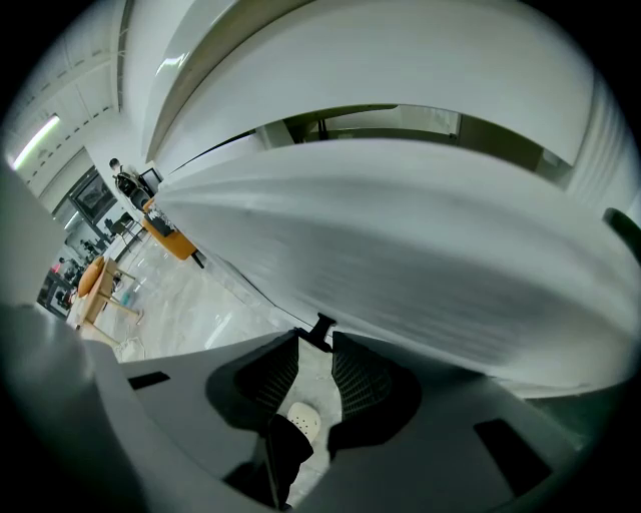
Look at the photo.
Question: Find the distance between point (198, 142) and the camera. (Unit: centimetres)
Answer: 17.5 centimetres

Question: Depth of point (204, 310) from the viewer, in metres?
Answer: 0.753 metres

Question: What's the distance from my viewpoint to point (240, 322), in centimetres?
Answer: 67.2 centimetres

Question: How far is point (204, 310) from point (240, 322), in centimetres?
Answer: 30.4 centimetres

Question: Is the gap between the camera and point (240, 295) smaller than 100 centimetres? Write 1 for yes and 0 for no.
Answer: 1

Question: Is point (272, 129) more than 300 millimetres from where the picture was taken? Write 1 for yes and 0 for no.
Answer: 0

